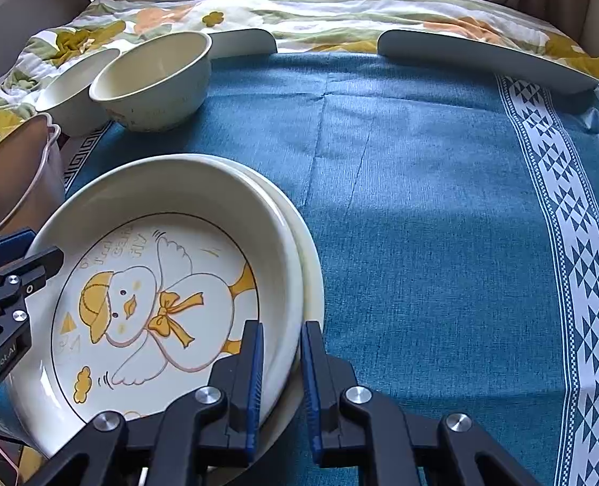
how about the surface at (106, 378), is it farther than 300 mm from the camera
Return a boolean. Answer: False
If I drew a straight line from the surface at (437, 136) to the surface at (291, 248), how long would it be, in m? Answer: 0.166 m.
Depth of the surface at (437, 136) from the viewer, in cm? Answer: 22.9 cm.
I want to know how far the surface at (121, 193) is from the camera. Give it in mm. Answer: 177 mm.
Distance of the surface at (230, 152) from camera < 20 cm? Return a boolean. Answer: False
